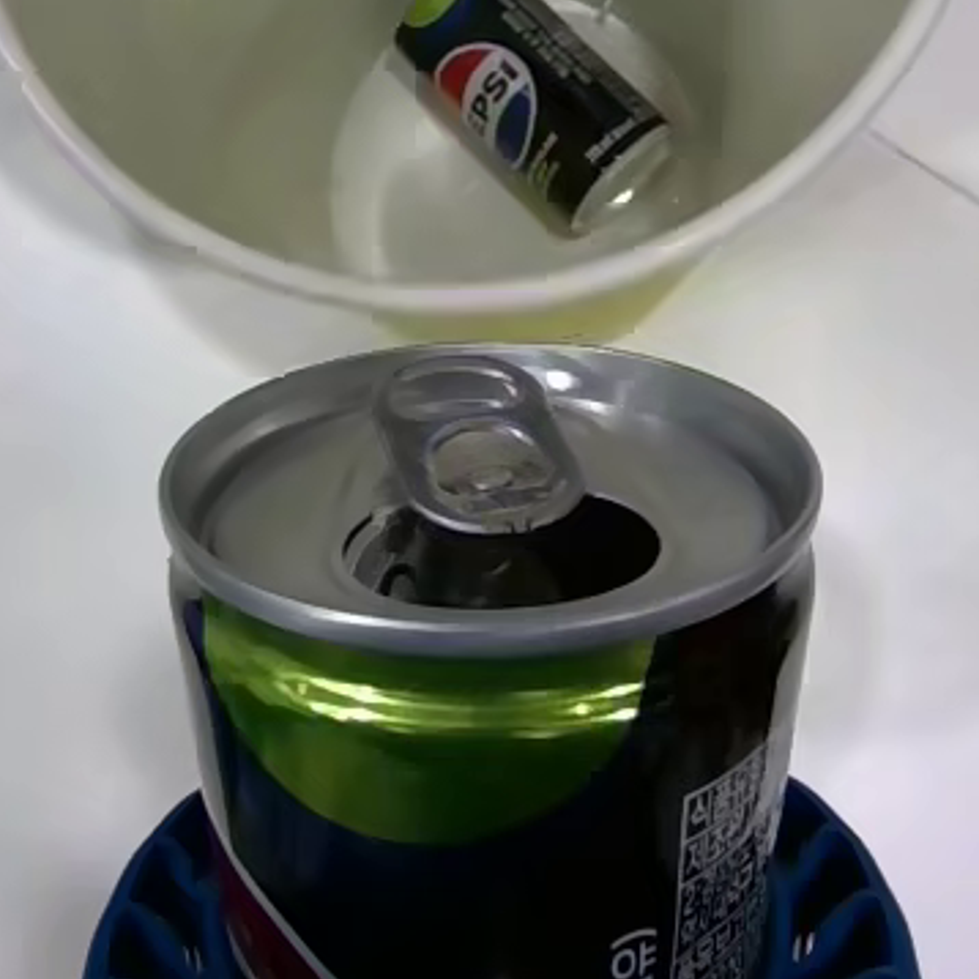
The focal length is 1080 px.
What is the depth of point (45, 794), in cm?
41.4
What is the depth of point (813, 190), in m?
0.421
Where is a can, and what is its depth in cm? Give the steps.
Pixel: (531, 97)
Endpoints: (473, 147), (578, 35)
Apparent span = √((578 − 473)² + (147 − 35)²) = 154 px
Actual span ≈ 5.6 cm
Distance = focal length × actual span ÷ apparent span = 1080 × 5.6 ÷ 154 = 39.3 cm
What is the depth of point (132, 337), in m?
0.439
